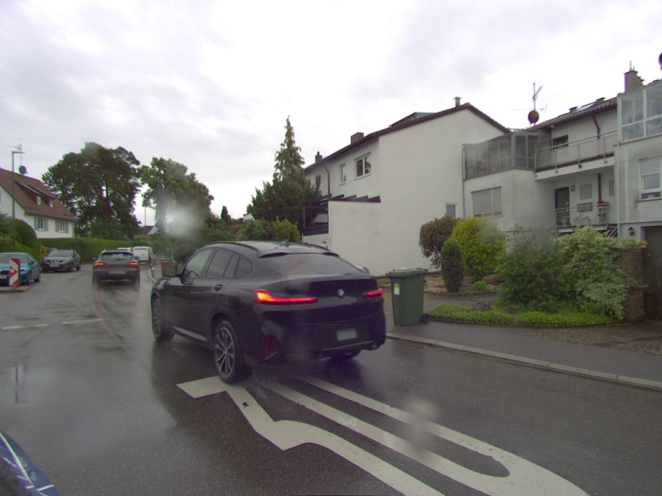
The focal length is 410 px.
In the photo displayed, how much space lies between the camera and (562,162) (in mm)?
20423

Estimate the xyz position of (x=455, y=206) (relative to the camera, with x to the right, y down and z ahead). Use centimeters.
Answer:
(738, -242, 2429)

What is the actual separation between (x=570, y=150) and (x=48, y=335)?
23.6 meters

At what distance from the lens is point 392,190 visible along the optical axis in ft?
73.6

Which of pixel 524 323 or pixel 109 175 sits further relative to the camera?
pixel 109 175

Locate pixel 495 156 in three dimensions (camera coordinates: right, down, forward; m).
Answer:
(10.32, -5.56, 25.70)

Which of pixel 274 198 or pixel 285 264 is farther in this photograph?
pixel 274 198

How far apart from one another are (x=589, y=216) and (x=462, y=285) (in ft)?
35.0

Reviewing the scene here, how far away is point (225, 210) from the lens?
59.5 m

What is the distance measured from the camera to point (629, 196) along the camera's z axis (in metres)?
16.2

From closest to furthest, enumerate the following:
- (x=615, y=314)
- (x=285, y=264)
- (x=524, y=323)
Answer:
(x=285, y=264), (x=524, y=323), (x=615, y=314)

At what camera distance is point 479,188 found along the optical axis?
23451mm

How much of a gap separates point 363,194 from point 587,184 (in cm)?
1162

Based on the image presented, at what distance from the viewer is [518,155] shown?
2163 cm

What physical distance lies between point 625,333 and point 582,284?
3.87ft

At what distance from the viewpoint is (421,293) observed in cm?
422

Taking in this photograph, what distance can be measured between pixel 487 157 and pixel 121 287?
65.6ft

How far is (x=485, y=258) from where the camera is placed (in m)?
14.5

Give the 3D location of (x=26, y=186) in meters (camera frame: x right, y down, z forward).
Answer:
(-36.27, -7.11, 49.96)

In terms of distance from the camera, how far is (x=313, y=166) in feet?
94.0

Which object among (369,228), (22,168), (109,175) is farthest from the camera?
(109,175)

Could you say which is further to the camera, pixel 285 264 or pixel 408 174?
pixel 408 174

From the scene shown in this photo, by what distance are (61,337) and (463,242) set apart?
481 inches
